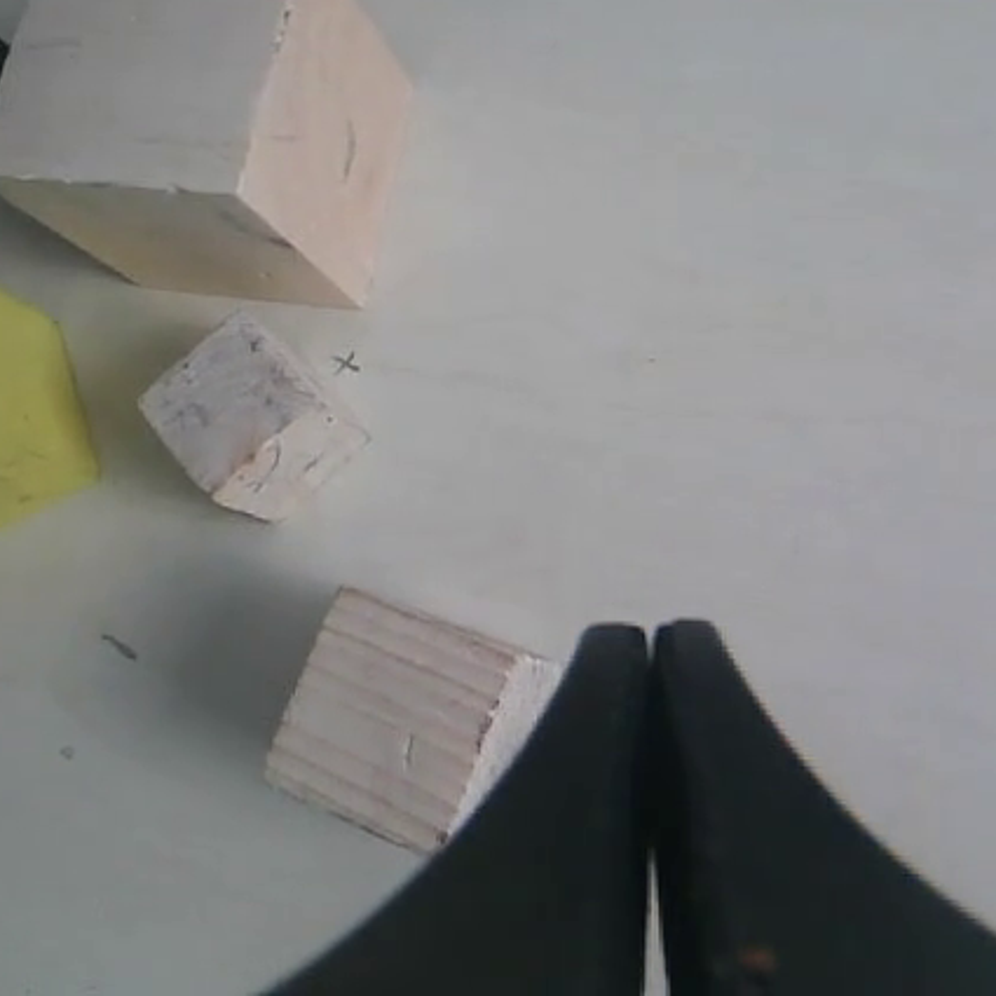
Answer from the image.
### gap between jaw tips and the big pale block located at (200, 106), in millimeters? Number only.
236

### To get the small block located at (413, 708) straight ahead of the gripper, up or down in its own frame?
down

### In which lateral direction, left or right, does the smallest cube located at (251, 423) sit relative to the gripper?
left

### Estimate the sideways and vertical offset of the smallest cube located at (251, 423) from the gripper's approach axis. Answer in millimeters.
left: 104, down: 45

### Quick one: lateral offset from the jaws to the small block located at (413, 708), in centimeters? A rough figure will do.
left: 5

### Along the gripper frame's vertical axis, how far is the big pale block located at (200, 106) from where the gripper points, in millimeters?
up: 37

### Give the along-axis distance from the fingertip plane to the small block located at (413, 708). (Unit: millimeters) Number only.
132

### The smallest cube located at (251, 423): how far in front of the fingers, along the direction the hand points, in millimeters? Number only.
193

